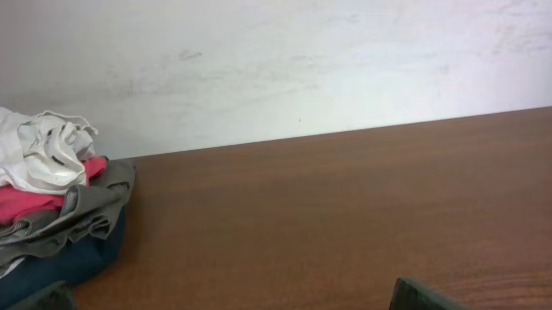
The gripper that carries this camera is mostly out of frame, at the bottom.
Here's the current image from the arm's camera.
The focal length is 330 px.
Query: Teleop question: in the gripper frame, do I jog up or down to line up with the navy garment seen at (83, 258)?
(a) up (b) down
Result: (b)
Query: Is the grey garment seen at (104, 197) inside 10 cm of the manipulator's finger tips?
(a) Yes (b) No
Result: (b)
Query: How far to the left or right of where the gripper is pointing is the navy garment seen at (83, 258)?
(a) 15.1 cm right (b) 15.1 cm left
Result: (b)
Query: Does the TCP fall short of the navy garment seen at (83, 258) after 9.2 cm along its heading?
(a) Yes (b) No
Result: (a)
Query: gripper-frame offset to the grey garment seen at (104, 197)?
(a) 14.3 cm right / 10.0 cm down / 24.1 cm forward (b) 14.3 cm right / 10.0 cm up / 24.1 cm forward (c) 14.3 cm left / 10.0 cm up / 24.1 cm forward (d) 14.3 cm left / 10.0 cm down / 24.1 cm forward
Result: (d)
